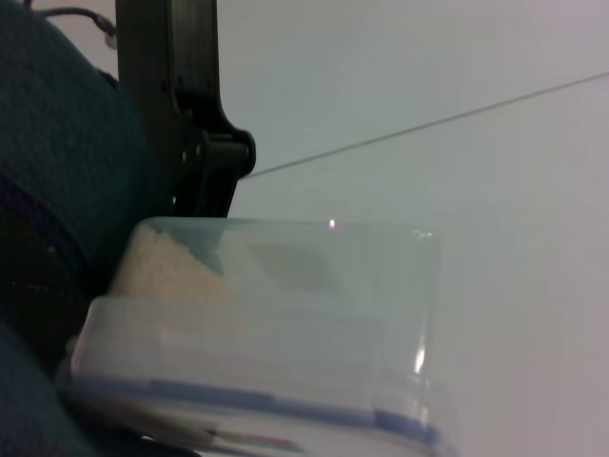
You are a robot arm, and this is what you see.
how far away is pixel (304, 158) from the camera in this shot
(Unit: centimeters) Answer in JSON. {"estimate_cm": 53.4}
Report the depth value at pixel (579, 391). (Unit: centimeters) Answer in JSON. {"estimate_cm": 37.5}
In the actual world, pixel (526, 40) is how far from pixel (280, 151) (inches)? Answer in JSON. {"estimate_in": 10.8}
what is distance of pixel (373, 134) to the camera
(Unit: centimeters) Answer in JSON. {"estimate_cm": 53.9}
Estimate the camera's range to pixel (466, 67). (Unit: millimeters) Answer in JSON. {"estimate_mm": 573}
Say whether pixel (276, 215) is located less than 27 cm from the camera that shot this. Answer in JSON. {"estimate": false}
